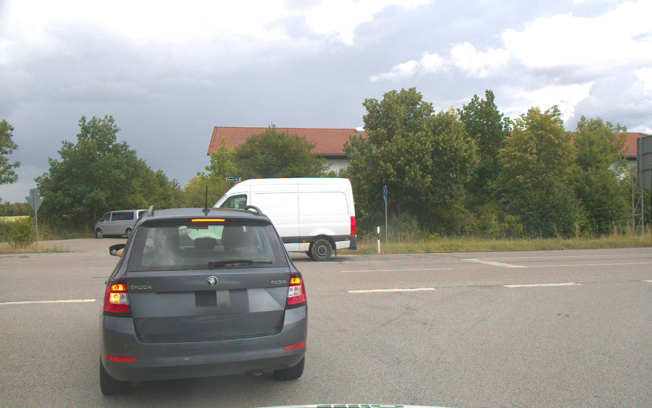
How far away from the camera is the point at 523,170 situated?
32754 mm

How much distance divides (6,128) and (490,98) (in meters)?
30.5

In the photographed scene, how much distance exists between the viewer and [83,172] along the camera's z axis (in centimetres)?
4187

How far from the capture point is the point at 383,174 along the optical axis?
95.2 ft

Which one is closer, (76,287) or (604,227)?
(76,287)

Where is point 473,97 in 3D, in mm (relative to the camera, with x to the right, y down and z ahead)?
(10332, -7140, 39967)

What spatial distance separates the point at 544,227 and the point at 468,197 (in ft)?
27.2

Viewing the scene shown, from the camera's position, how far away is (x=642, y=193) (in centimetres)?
3243

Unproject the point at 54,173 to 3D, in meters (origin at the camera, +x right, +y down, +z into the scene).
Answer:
(-21.26, -1.97, 42.06)

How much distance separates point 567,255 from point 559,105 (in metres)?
16.2

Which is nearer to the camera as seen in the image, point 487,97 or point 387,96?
point 387,96

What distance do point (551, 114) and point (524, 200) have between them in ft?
17.9

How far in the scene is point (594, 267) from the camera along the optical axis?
14028 mm

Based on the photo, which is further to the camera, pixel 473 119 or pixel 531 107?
pixel 473 119

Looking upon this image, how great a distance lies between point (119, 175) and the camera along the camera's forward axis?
4157cm

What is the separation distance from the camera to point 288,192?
58.4 feet

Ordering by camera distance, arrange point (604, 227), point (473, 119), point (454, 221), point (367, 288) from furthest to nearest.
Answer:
1. point (473, 119)
2. point (454, 221)
3. point (604, 227)
4. point (367, 288)

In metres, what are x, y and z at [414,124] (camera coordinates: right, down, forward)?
(4.74, -4.08, 31.10)

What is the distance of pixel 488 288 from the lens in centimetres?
1012

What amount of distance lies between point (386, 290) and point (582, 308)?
332 cm

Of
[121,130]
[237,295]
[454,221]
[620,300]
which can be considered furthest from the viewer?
[121,130]

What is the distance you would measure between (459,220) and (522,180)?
16.8 ft

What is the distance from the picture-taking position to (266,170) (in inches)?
1446
